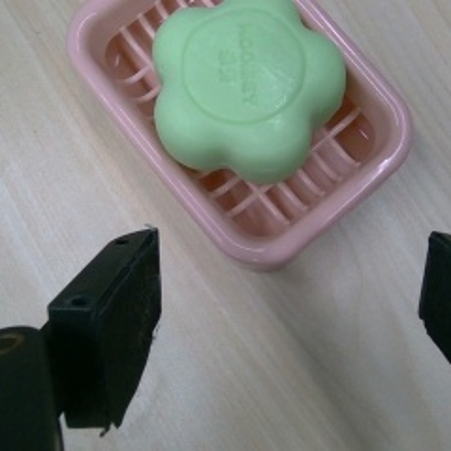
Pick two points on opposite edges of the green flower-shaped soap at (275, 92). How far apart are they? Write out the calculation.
Physical size ≈ 5.8 cm
Endpoints: (162, 92), (342, 92)
Size in the image = 342 - 162 = 180 px
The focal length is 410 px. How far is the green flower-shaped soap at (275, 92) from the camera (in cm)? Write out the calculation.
Distance from the camera = focal length * physical size / size in the image = 410 * 5.8 / 180 = 13.2 cm
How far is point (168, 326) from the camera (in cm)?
17.1
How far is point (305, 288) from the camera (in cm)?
17.2
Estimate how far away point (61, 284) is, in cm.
17.3
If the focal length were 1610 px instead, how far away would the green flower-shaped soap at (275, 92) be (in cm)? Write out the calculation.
Distance from the camera = focal length * physical size / size in the image = 1610 * 5.8 / 180 = 51.9 cm
